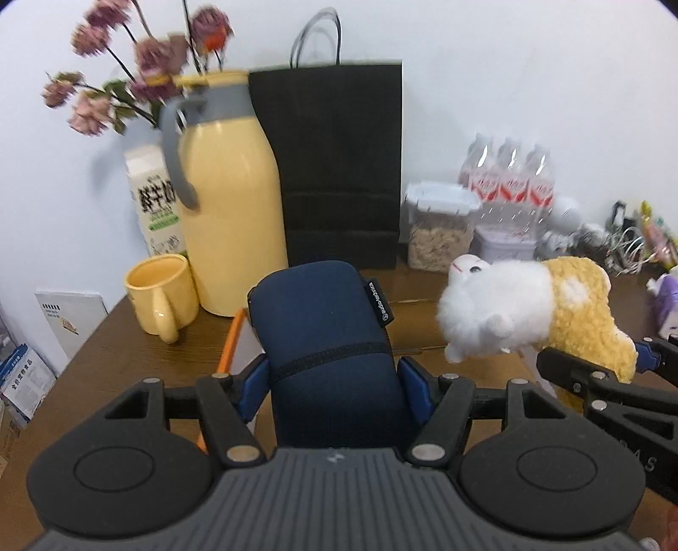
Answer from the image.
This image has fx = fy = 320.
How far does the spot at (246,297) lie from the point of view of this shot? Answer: approx. 402 millimetres
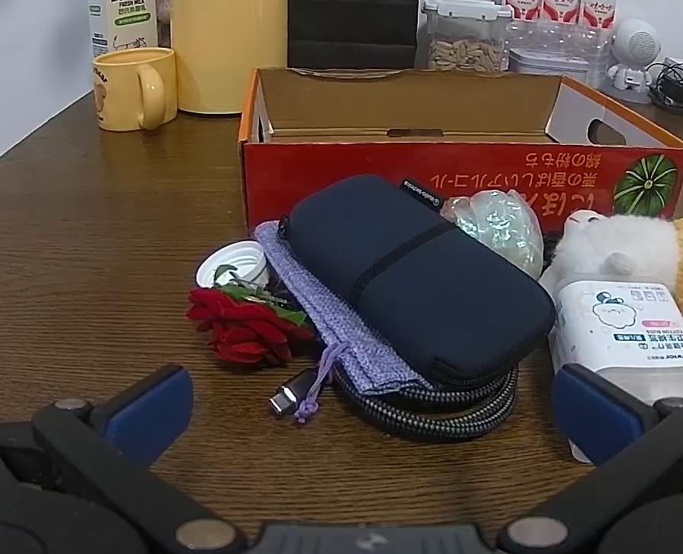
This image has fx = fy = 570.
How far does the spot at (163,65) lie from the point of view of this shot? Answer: approx. 559 millimetres
